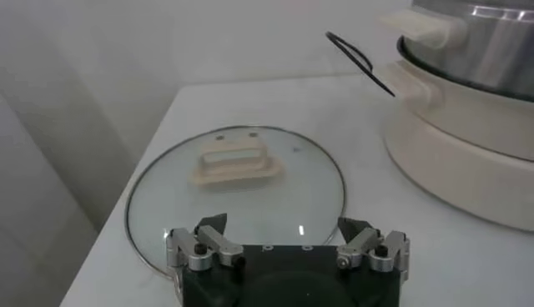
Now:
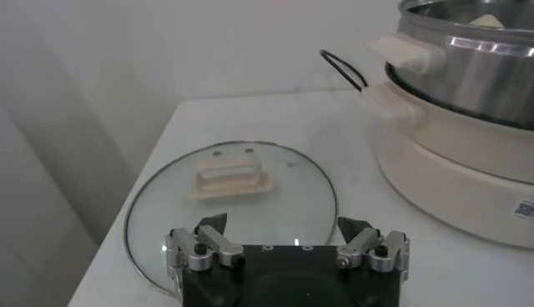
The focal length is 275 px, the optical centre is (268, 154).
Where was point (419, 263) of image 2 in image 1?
[431, 248]
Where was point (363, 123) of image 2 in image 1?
[370, 107]
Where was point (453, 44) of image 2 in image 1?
[475, 14]
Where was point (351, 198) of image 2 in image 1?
[360, 183]
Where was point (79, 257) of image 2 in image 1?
[80, 245]
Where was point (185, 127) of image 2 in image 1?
[186, 112]
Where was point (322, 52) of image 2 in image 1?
[328, 33]
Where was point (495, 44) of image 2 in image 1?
[521, 12]
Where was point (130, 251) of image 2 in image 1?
[132, 237]
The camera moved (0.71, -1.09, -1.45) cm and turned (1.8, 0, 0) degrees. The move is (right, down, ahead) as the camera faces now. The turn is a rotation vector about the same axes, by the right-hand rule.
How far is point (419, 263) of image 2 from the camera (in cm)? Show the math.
Match in image 1: (431, 248)
Lens distortion: small
Without the rotation = (431, 248) rotated by (-1.8, 0, 0) degrees = (433, 258)
Shift in x = 433 - 419 = 14 px
Pixels from centre = 433 - 268 = 165 px
Depth = (focal length × move right - pixels from centre × move ahead) / shift = (275 × 0.71 - 165 × (-1.45)) / 14 = (195.25 - (-239.25)) / 14 = 434.5 / 14 = 31.0 cm
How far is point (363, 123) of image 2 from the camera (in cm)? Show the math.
Match in image 1: (370, 107)
Lens distortion: small
Without the rotation = (370, 107) rotated by (-1.8, 0, 0) degrees = (370, 116)
Shift in x = 370 - 363 = 7 px, too small to triangulate
Depth by eye ≈ 53.1 cm
